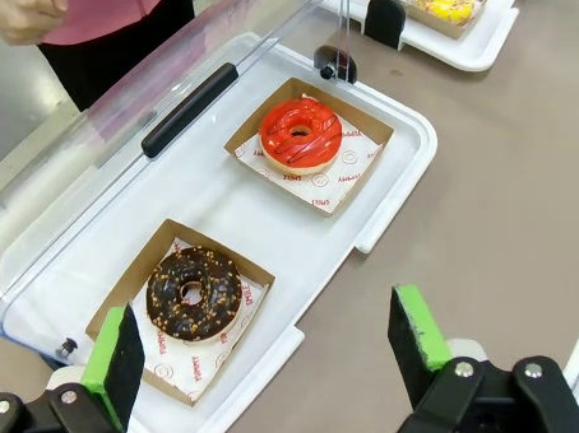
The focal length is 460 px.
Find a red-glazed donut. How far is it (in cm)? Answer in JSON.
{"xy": [301, 133], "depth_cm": 51.1}
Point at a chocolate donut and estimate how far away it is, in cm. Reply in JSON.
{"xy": [197, 321], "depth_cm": 40.3}
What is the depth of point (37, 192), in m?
0.33
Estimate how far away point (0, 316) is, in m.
0.27
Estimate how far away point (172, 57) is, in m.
0.38
